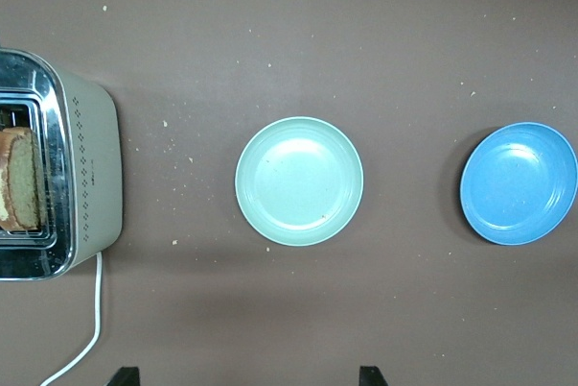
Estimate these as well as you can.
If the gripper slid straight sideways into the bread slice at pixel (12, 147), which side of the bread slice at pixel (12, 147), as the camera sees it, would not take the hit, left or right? Left
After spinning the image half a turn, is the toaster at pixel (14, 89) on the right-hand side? Yes
